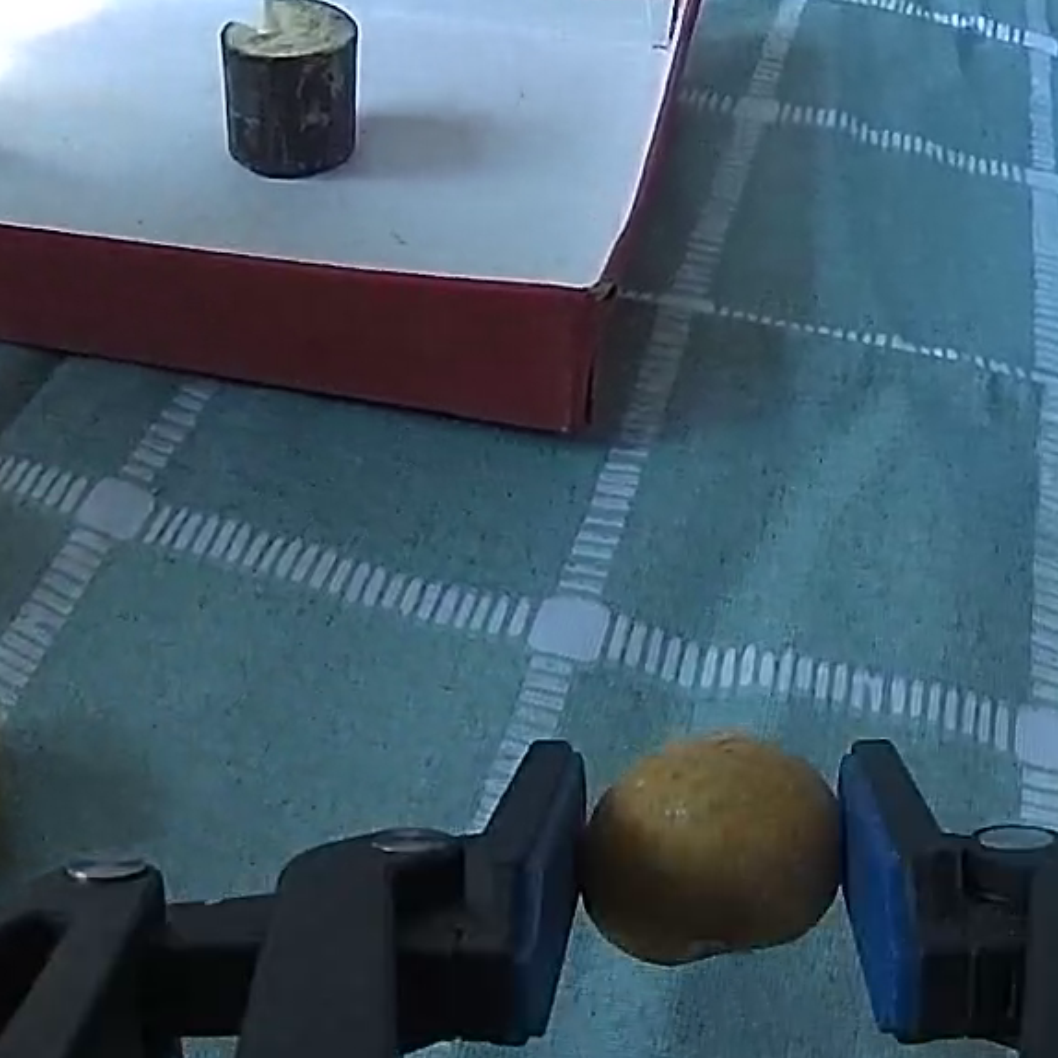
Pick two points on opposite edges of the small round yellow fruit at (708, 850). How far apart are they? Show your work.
Actual size ≈ 2.2 cm
Edges: (689, 738), (727, 953)
Size in the image = √((727 - 689)² + (953 - 738)²) = 218 px
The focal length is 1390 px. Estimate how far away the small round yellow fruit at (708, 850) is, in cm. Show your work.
Depth = focal length × actual size / size in the image = 1390 × 2.2 / 218 = 14.0 cm
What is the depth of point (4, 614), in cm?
22.4
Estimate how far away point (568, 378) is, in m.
0.265
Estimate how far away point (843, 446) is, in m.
0.291
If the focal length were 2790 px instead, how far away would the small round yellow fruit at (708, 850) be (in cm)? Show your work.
Depth = focal length × actual size / size in the image = 2790 × 2.2 / 218 = 28.2 cm
